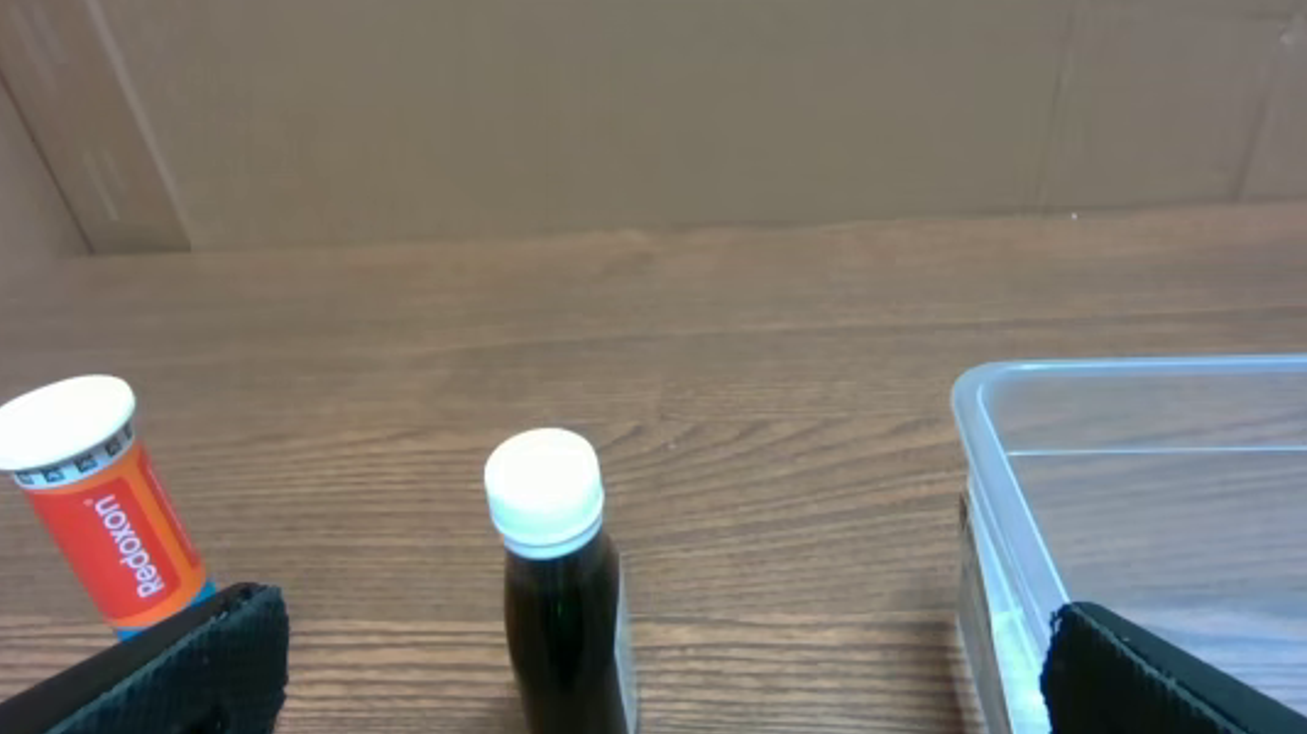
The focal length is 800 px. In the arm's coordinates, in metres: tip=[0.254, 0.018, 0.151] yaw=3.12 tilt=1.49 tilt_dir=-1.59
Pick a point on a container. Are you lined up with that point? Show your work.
Container: at (1207, 493)
Going straight down, the gripper lands: below the picture
Gap right in the picture ~ 0.181 m
Gap up in the picture ~ 0.142 m
Picture right, in the arm's axes = (cos(yaw), sin(yaw)) = (cos(3.12), sin(3.12)) = (-1.000, 0.022)
Picture up, in the arm's axes = (-sin(yaw), cos(yaw)) = (-0.022, -1.000)
Move = gap right * picture right + gap up * picture up = 0.181 * (-1.000, 0.022) + 0.142 * (-0.022, -1.000) = (-0.184, -0.138) m
Target = tip + move = (0.254, 0.018) + (-0.184, -0.138) = (0.070, -0.120) m
Distance to move = sqrt((-0.184)**2 + (-0.138)**2) = 0.230 m
Lined up (within 0.02 m)? 0.230 >= 0.02, so no
